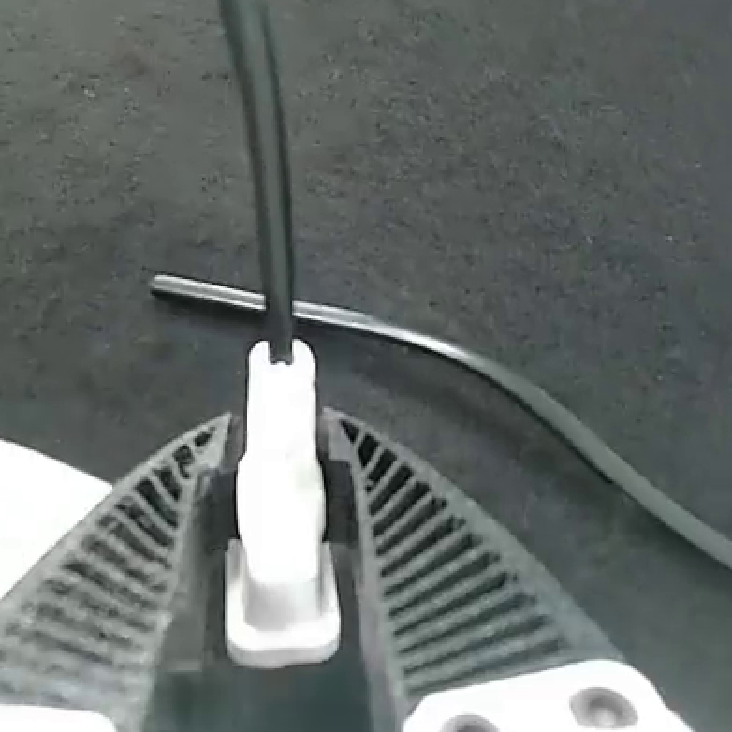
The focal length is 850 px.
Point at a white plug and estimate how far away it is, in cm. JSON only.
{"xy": [283, 603], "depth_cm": 11.9}
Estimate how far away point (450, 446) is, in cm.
16.5
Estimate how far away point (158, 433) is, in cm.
16.2
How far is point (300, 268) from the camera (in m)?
0.186
